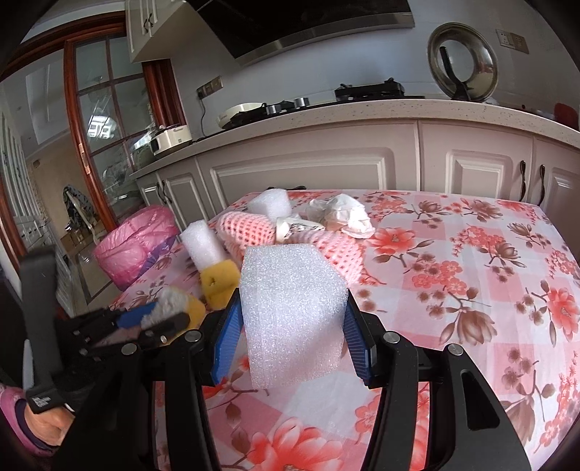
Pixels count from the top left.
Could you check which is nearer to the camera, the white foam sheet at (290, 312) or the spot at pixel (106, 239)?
the white foam sheet at (290, 312)
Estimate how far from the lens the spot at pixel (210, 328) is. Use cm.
8 centimetres
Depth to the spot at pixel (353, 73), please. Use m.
0.79 metres
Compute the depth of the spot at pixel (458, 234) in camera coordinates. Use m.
0.28 metres
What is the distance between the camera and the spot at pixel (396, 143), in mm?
419 millimetres
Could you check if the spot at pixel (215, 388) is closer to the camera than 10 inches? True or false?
true
